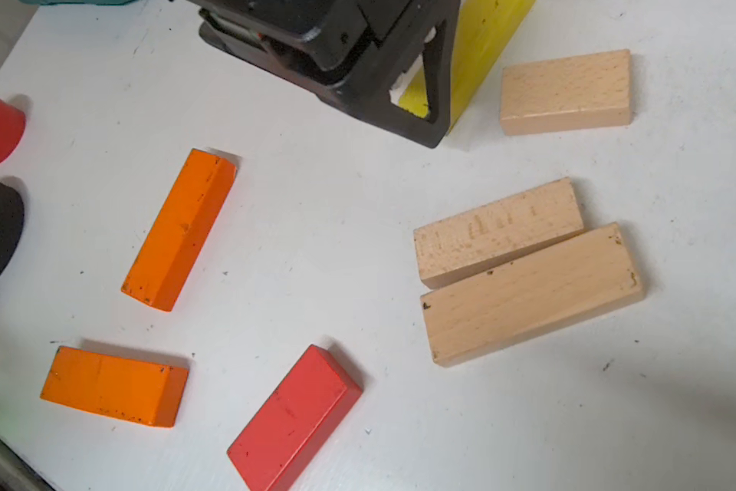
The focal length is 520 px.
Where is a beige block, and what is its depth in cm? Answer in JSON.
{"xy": [572, 92], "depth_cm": 24.2}
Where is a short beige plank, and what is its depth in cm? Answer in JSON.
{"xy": [572, 281], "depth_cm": 21.2}
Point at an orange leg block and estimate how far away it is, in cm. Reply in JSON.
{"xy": [198, 192], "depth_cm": 31.1}
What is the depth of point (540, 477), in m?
0.204
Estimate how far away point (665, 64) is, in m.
0.246
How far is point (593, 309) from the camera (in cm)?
21.0
